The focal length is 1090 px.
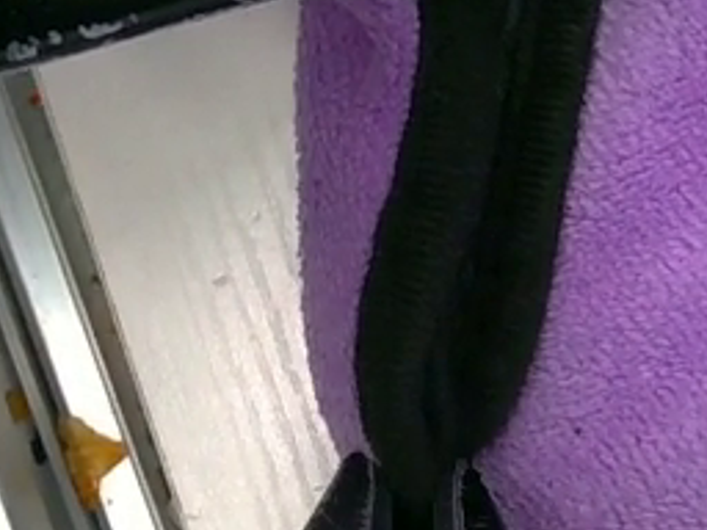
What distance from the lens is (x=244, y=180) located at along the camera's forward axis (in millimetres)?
158

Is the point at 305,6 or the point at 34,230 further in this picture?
the point at 34,230

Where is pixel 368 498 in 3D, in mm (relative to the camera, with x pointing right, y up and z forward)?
(2, -27, 124)

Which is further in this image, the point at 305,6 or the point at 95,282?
the point at 95,282

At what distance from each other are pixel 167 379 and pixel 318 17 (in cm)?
5.8

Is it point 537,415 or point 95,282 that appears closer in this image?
point 537,415

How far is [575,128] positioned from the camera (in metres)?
0.131

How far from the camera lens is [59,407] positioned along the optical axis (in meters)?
0.174

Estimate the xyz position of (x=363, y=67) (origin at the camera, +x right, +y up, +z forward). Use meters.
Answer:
(0.001, 0.024, 0.138)

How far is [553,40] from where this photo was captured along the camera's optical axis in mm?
129

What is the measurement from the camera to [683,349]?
0.133 m

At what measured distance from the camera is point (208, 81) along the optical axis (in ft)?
0.518

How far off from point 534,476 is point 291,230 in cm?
4.9

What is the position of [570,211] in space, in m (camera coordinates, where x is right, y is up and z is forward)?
(0.027, 0.007, 0.135)

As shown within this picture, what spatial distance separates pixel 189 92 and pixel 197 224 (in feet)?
0.061

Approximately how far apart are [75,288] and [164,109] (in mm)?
33

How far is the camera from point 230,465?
0.162 m

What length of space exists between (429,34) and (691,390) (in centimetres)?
5.4

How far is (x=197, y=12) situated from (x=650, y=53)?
5.3cm

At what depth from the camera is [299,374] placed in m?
0.159

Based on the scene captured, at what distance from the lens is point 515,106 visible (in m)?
0.131
